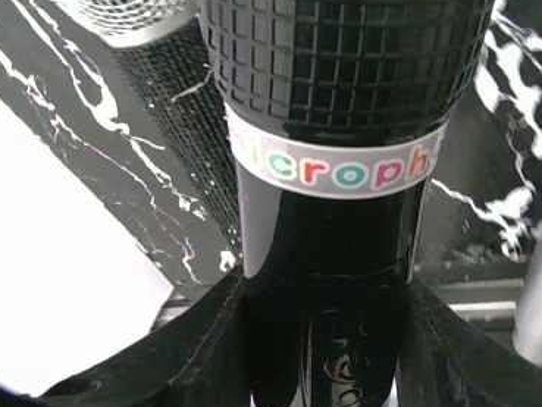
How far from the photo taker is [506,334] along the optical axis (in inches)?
10.62

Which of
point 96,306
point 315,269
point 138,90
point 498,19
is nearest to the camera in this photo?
point 315,269

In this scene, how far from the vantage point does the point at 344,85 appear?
0.077 meters

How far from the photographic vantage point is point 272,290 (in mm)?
109

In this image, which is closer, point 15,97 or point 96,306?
point 15,97

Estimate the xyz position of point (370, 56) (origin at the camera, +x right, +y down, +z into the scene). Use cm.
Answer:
(1.3, -1.9, 7.5)

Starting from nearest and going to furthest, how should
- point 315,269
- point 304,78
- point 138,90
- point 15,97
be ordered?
point 304,78 < point 315,269 < point 138,90 < point 15,97

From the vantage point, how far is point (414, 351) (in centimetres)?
10.0

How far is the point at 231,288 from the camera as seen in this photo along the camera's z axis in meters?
0.124

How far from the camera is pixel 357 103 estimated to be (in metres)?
0.079

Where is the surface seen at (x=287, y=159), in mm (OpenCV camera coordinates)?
(3, -7, 89)

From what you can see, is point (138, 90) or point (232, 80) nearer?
point (232, 80)

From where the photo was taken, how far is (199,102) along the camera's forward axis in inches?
7.58

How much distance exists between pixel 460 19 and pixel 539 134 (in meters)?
0.132

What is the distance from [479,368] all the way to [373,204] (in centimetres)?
3.0

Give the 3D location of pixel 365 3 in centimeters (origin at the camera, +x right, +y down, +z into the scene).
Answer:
(1.2, -2.5, 7.0)

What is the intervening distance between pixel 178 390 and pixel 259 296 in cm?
4.3

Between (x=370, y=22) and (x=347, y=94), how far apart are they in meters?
0.011

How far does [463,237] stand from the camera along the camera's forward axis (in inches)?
9.46

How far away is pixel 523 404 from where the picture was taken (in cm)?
6.1

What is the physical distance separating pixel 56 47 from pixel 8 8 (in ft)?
0.079

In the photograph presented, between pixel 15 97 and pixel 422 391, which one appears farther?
pixel 15 97
